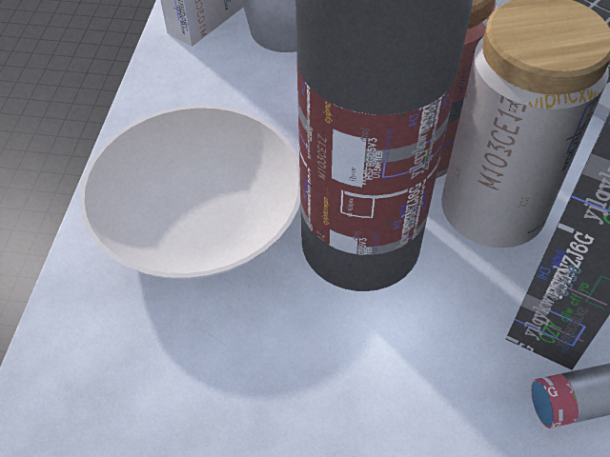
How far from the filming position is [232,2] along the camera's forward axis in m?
0.584

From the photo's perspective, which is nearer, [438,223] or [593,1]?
[438,223]

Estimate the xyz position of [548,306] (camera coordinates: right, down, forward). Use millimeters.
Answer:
(126, 40, 372)

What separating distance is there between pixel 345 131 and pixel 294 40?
0.249 m

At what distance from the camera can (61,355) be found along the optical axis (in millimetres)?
414

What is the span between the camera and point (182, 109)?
1.583 ft

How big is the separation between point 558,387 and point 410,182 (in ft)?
0.432

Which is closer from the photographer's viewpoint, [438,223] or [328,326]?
[328,326]

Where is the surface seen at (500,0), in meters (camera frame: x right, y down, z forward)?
(0.159, -0.185, 0.583)

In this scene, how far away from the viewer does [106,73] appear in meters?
1.882

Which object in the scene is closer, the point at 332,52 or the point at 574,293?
the point at 332,52

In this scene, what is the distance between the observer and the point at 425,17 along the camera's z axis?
28.2 centimetres

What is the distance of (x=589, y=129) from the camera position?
0.514 meters

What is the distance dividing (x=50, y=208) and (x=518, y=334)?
1402 millimetres

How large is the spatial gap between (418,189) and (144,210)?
192mm

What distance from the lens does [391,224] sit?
0.384 m

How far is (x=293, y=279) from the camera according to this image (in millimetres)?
442
